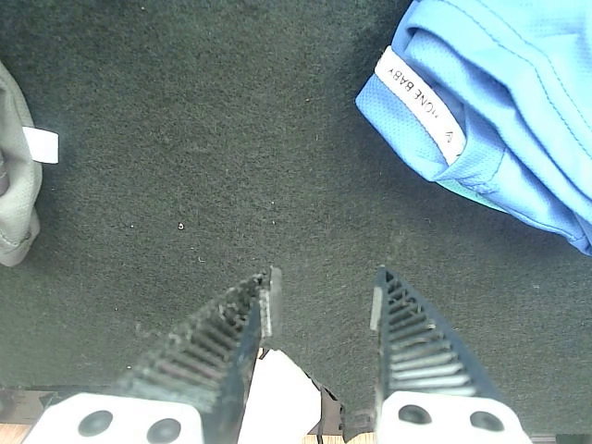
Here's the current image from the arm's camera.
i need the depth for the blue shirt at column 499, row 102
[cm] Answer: 15.2 cm
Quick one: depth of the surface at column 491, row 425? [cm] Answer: 7.3 cm
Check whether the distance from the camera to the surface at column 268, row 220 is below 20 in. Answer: Yes
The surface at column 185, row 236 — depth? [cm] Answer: 23.8 cm
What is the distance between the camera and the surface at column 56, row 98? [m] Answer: 0.206 m
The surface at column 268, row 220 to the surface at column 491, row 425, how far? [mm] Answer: 168 mm
